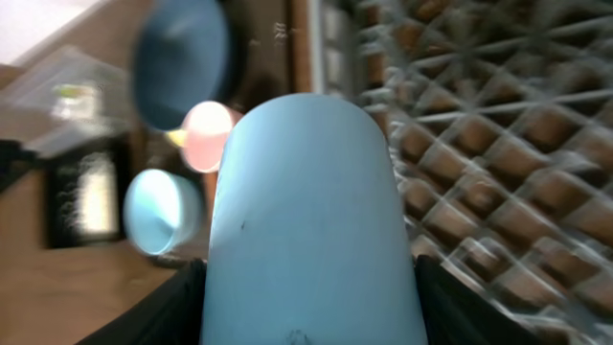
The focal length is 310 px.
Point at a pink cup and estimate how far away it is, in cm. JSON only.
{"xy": [209, 123], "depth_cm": 36.5}
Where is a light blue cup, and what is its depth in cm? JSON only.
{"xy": [163, 205], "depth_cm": 49.1}
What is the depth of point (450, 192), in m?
0.288
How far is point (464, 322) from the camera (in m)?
0.067
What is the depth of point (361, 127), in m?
0.106
